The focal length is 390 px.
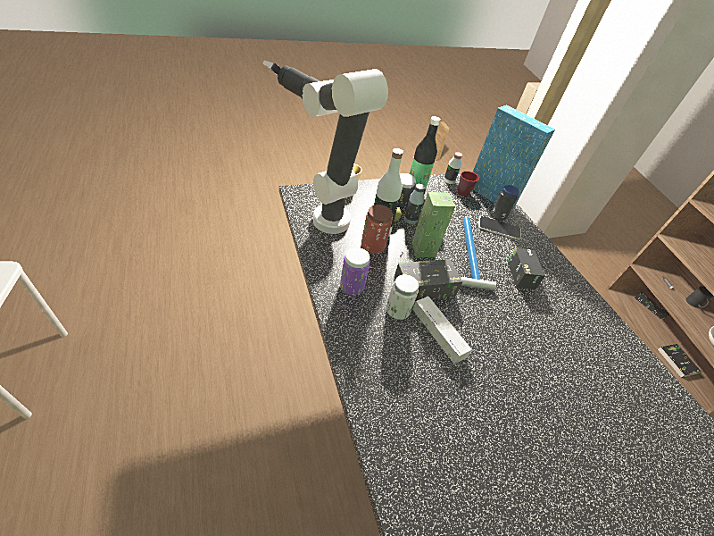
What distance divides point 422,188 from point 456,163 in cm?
32.7

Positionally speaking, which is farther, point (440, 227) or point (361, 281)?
point (440, 227)

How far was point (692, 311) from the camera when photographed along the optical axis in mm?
2089

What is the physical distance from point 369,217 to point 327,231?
17.8 centimetres

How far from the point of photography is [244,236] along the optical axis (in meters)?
2.40

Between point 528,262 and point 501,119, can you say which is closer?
point 528,262

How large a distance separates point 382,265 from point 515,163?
637 millimetres

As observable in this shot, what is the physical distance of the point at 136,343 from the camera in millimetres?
1818

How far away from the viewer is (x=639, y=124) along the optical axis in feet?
7.23

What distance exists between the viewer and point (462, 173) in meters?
1.52

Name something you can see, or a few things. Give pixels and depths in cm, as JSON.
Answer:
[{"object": "box", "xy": [510, 152], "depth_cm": 139.3}, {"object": "bottle", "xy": [425, 155], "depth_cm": 135.0}, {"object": "jar", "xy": [377, 229], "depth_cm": 116.5}]

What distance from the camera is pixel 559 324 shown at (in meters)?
1.14

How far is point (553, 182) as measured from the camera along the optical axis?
8.403 ft

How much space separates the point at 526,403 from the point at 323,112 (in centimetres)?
98.2

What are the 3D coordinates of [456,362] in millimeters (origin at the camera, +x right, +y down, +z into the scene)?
(255, 242, 1001)

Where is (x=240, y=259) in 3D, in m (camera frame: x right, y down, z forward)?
(-0.675, -0.049, 2.262)

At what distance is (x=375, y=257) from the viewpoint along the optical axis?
1.24 metres

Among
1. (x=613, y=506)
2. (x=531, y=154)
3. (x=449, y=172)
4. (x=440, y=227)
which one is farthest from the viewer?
(x=449, y=172)
